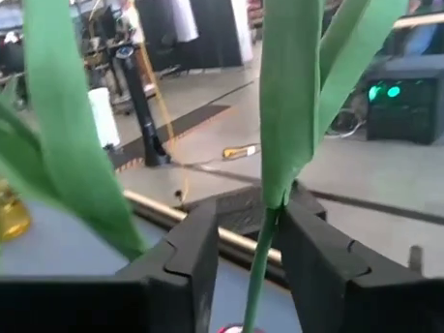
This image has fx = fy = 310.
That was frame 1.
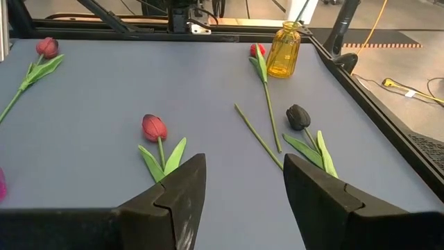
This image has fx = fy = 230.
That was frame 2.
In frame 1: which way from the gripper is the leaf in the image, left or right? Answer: left
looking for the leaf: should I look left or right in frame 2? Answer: right
